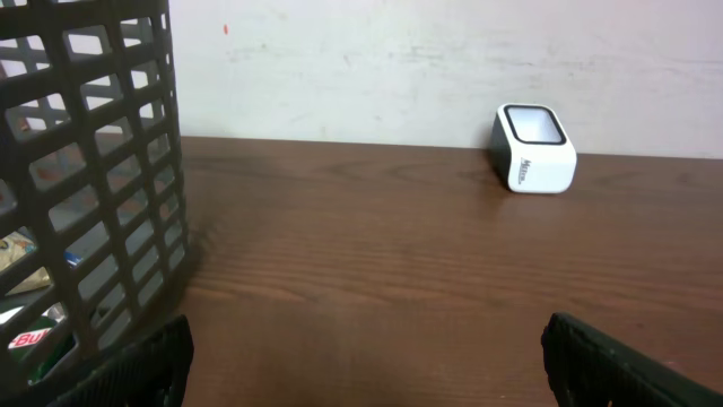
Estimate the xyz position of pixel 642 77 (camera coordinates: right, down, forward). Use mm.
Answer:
(422, -192, 551)

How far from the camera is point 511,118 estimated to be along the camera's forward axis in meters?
0.502

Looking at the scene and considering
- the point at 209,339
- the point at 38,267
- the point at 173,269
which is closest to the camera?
the point at 38,267

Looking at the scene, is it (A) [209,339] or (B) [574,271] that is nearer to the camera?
(A) [209,339]

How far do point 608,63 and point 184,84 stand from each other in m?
0.634

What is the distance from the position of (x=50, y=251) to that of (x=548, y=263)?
1.282 feet

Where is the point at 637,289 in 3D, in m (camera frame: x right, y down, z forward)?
(0.259, 0.081, 0.344)

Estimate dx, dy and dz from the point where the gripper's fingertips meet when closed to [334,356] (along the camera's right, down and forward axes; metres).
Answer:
(-0.021, 0.080, 0.178)

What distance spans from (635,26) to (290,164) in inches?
20.71

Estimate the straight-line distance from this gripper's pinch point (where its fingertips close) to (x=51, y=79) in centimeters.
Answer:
16.2

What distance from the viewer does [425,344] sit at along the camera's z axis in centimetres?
28.5

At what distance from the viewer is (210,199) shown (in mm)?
445

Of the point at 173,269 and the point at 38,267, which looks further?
the point at 173,269

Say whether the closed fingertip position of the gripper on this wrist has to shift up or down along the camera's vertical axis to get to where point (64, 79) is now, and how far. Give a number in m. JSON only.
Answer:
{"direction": "up", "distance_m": 0.087}

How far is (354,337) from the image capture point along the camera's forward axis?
288mm

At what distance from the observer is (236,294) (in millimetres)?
319

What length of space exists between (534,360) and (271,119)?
48.2 centimetres

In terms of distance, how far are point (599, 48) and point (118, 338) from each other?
0.657 metres

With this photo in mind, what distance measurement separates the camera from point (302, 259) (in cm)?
36.1

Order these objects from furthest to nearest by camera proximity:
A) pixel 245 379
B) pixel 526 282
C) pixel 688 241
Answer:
pixel 688 241, pixel 526 282, pixel 245 379

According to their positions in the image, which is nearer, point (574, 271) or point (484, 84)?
point (574, 271)

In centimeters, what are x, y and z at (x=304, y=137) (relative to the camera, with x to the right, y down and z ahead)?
(-9.7, -10.9, 59.8)

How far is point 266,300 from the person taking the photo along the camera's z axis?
1.036 ft

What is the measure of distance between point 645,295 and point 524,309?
124 mm

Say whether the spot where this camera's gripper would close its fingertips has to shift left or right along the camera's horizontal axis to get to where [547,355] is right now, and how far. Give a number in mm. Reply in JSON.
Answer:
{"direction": "right", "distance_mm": 47}

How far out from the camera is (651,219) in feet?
1.465

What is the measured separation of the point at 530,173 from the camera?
474 mm
